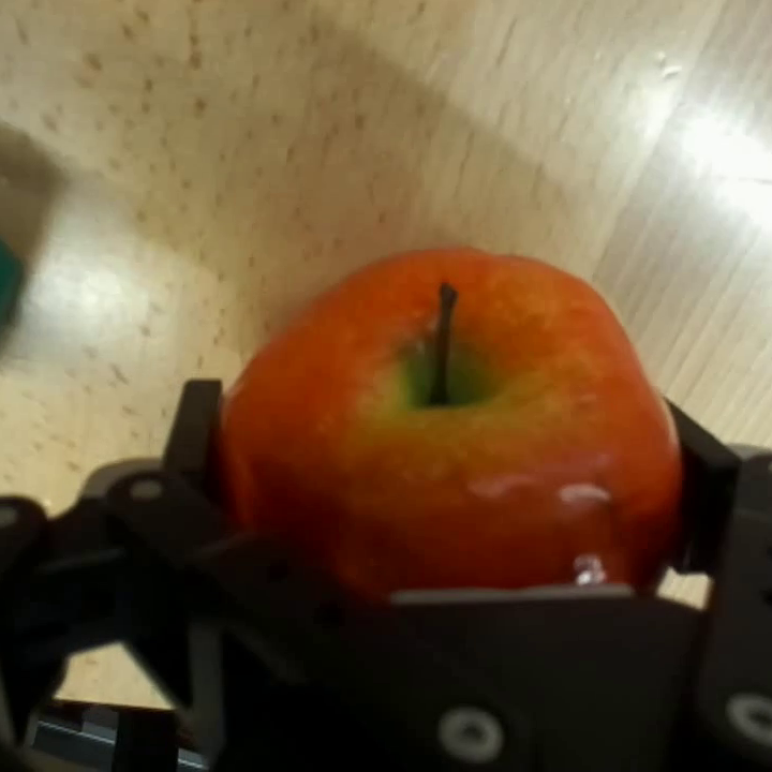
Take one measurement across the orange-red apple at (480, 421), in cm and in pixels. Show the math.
Physical size: about 7.2 cm
Edges: (221, 428), (669, 416)
Size in pixels = sqrt((669 - 221)^2 + (428 - 416)^2) = 448 px
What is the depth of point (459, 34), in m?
0.16
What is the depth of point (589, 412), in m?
0.12
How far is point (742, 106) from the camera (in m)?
0.17
